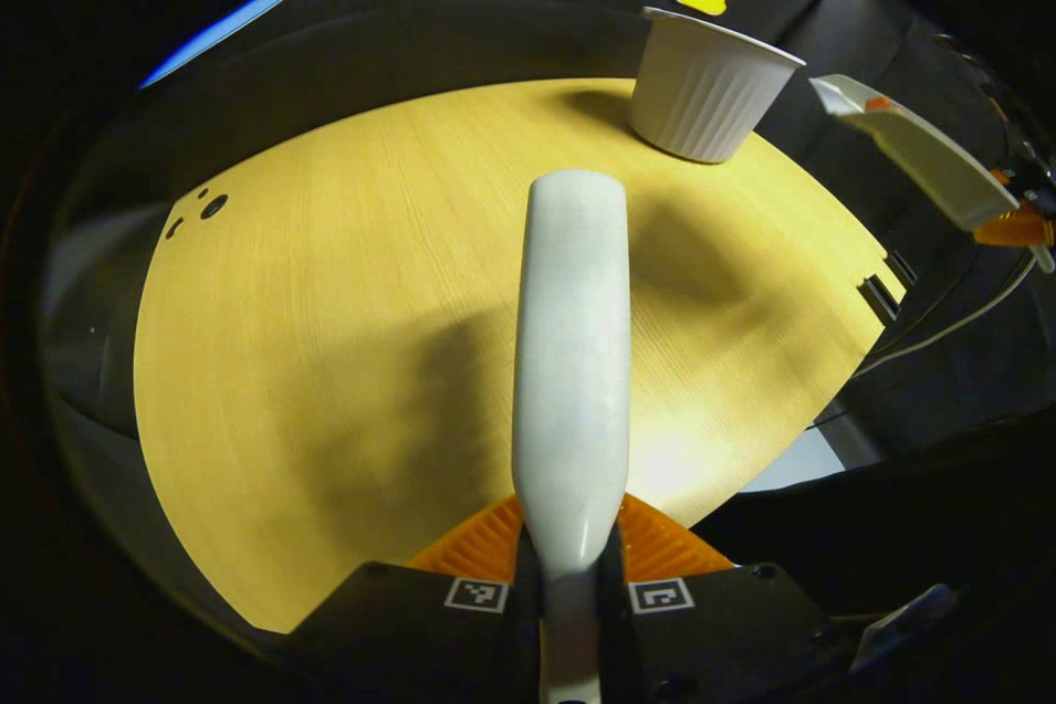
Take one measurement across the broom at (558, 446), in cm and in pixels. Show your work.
Physical size ≈ 3.6 cm
Edge pixels: (514, 446), (629, 448)
Apparent size = sqrt((629 - 514)^2 + (448 - 446)^2) = 115 px
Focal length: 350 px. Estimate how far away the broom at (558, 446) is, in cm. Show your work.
Depth = focal length * physical size / apparent size = 350 * 3.6 / 115 = 11.0 cm
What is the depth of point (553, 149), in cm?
37.6
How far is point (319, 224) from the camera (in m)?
0.275
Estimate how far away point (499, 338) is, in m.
0.252
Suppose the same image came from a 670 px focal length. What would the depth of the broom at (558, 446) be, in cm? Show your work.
Depth = focal length * physical size / apparent size = 670 * 3.6 / 115 = 21.0 cm
